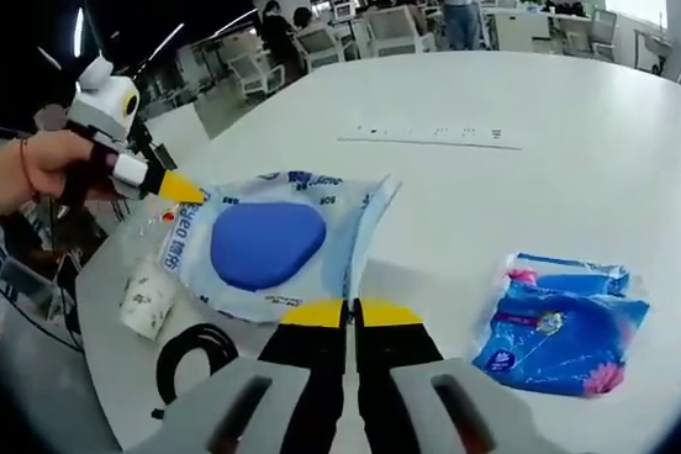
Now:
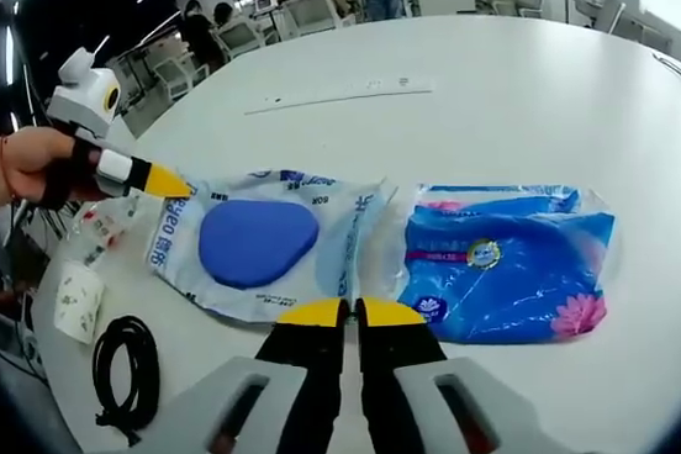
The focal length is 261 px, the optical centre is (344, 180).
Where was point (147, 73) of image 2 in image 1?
[219, 64]
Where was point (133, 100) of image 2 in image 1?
[204, 88]
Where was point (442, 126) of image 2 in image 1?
[530, 190]
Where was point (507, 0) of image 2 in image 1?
[581, 32]
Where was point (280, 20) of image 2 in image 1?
[358, 30]
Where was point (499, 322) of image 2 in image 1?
[547, 376]
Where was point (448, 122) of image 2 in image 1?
[535, 187]
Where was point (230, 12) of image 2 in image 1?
[309, 18]
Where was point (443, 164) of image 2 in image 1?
[528, 232]
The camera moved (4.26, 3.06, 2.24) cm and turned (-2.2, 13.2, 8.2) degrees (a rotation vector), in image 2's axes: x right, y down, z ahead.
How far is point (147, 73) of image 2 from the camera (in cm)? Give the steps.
In image 1: (219, 64)
Lens distortion: too large to triangulate
Depth: about 378.5 cm
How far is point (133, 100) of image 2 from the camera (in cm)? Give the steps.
In image 1: (204, 88)
Lens distortion: too large to triangulate
Depth: about 372.9 cm
